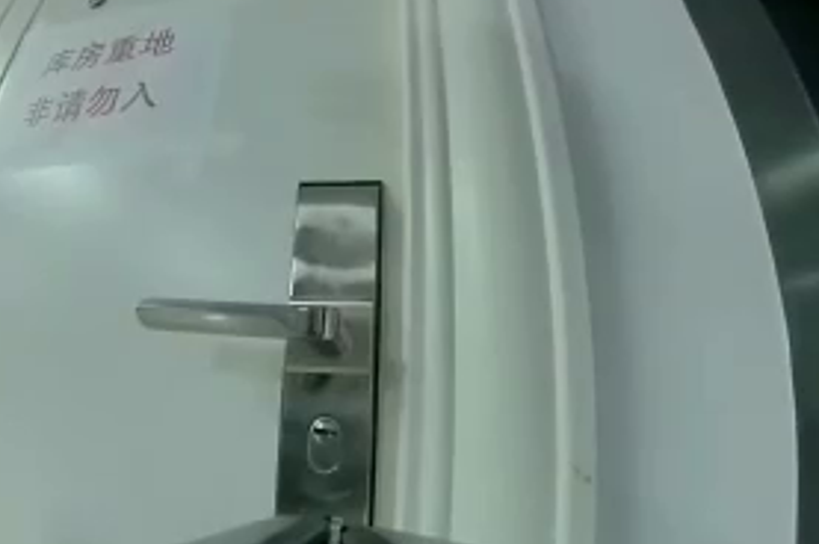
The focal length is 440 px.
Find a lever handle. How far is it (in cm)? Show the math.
Position in the image: (172, 314)
Endpoints: (137, 307), (337, 328)
Size in the image = √((337 − 137)² + (328 − 307)²) = 201 px
True size ≈ 13.2 cm
Depth = focal length × true size ÷ size in the image = 440 × 13.2 ÷ 201 = 28.9 cm
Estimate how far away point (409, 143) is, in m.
0.339
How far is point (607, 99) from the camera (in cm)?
32.9
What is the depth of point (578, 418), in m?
0.245
